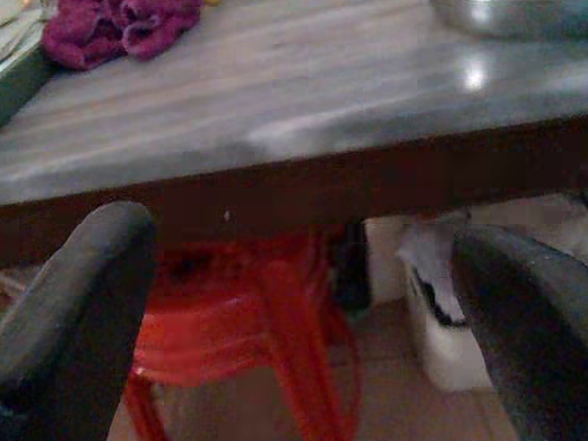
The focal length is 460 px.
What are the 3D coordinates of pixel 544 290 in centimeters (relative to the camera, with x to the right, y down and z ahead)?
(3.9, 1.1, 7.3)

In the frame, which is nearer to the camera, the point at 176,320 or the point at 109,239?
the point at 109,239

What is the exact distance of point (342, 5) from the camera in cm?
35.1

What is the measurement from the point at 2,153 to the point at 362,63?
0.21m

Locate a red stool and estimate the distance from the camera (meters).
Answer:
(240, 343), 0.496 meters

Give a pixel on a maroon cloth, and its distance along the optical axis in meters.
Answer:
[115, 14], 0.335 meters

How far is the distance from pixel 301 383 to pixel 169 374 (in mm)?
156

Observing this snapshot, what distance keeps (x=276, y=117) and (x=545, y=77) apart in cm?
12.6

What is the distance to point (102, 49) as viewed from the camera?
32.4 centimetres

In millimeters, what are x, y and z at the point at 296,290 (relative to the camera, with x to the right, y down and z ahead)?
(3, 76, 501)

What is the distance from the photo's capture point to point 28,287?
6.6 cm

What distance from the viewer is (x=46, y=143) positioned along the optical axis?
0.25m

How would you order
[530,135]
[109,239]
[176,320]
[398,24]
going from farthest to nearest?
[176,320] > [398,24] > [530,135] > [109,239]

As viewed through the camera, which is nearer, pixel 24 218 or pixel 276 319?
pixel 24 218

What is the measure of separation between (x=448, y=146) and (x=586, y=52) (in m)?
0.09

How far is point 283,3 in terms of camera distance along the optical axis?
1.252 feet

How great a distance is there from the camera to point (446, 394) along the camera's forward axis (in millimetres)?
831

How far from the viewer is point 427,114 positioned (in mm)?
203

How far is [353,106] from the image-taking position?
0.22 m

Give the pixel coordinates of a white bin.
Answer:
(454, 313)
